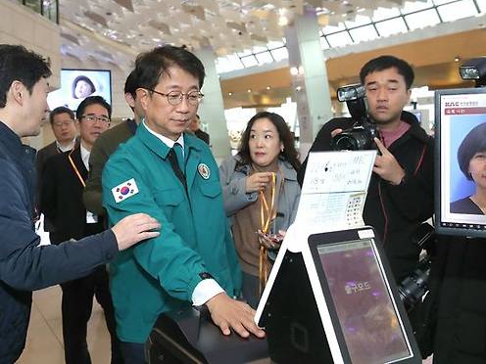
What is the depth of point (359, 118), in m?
1.650
